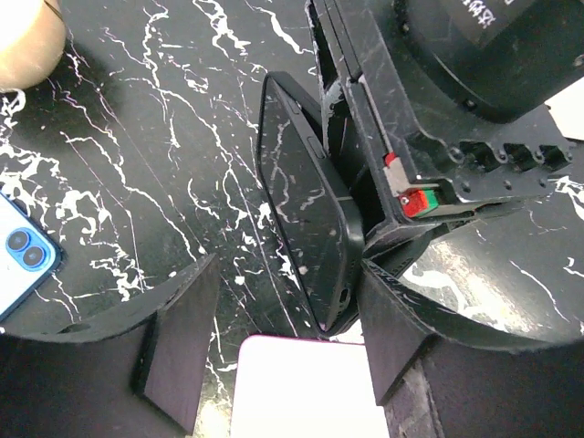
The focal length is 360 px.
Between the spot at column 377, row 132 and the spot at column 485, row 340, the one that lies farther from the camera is the spot at column 377, row 132.
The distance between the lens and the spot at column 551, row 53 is 3 in.
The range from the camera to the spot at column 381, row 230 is 4 in.
